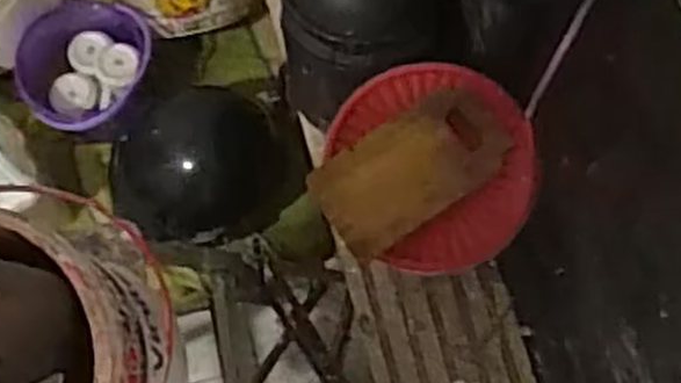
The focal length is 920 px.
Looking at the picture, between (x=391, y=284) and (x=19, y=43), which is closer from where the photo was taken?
(x=391, y=284)

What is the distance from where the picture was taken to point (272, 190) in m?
1.670

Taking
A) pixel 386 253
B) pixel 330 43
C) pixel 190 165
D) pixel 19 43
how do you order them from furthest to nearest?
pixel 19 43, pixel 190 165, pixel 330 43, pixel 386 253

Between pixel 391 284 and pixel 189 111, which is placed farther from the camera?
pixel 189 111

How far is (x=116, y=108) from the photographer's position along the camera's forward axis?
1.578 metres

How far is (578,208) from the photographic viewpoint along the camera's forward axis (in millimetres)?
1028

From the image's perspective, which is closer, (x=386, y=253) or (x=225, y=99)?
(x=386, y=253)

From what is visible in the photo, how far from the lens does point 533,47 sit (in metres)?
1.173

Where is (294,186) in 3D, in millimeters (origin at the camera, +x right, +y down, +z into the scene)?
(-85, -10, 1694)

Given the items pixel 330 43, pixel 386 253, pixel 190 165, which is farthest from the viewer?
pixel 190 165

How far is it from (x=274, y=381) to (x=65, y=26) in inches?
43.67

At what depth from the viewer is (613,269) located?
998 millimetres

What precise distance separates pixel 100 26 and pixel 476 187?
83.5 cm

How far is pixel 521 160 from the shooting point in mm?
1135

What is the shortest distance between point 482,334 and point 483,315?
2.9 cm

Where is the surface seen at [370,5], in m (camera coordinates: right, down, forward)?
(0.040, -0.248, 1.224)

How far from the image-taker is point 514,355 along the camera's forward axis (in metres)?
1.332

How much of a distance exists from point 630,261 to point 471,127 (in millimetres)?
283

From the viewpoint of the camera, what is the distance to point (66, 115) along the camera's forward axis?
1605 millimetres

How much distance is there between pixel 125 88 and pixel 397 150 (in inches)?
24.39

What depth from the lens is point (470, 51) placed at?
122.0 centimetres

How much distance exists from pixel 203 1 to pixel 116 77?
19.8 centimetres

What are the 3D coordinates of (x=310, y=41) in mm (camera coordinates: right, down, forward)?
(-42, -211, 1296)
